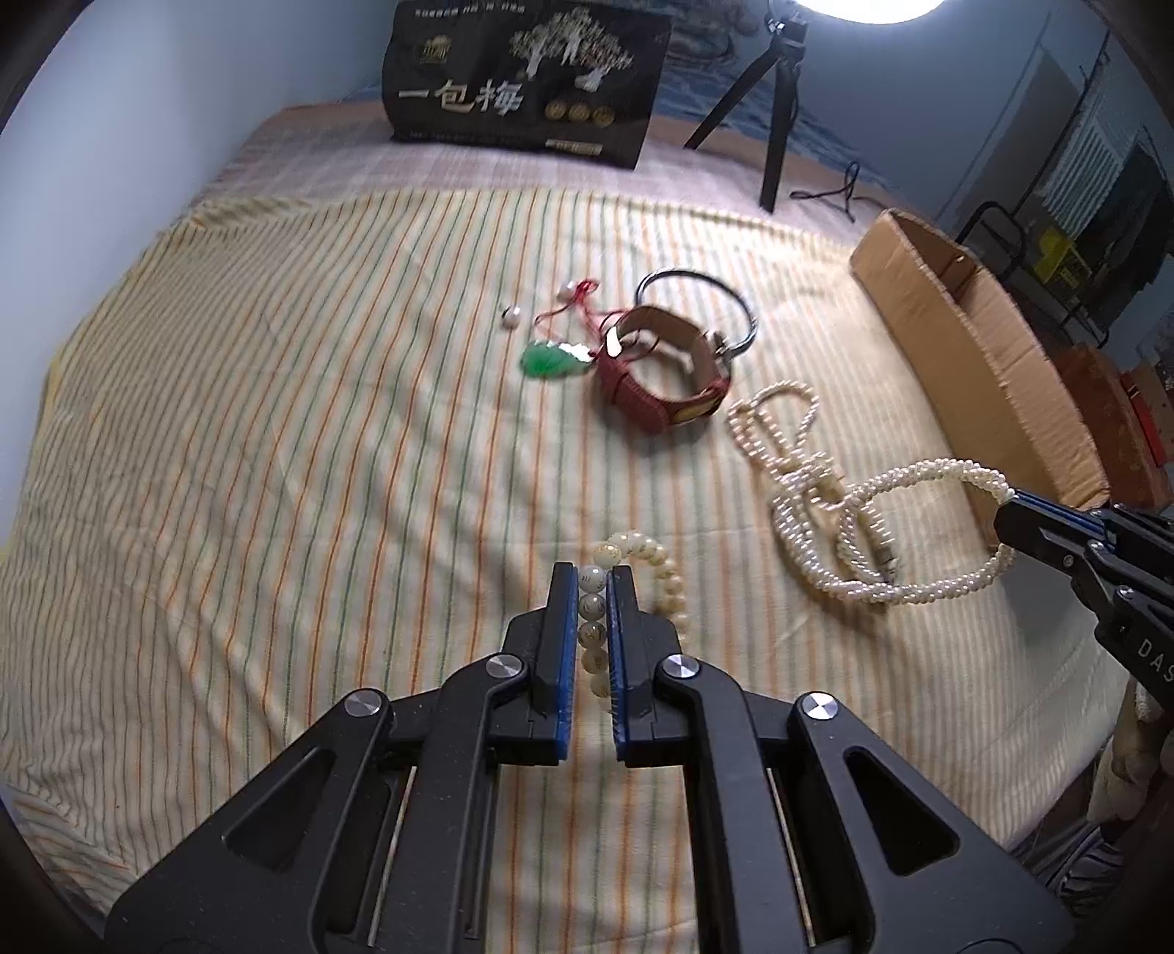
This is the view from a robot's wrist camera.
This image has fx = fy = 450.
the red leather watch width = 2.2 inches.
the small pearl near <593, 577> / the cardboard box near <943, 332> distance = 10.6 inches.
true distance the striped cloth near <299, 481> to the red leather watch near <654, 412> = 5.7 inches.
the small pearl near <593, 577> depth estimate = 4.8 inches.
